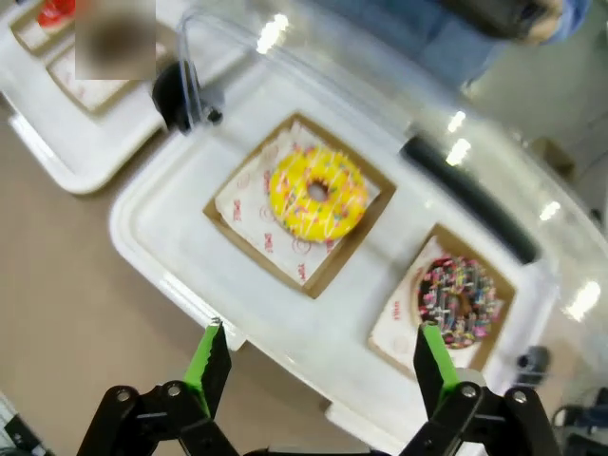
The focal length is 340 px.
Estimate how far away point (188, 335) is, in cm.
30.4
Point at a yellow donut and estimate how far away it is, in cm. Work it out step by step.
Location: (315, 218)
Opposite edges: (270, 194), (367, 194)
Size in the image = 367 - 270 = 97 px
Real size ~ 9.2 cm
Depth = focal length * real size / size in the image = 340 * 9.2 / 97 = 32.2 cm
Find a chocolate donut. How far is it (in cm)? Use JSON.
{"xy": [457, 290], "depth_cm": 31.0}
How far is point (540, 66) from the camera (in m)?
1.585
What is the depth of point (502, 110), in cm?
160.5
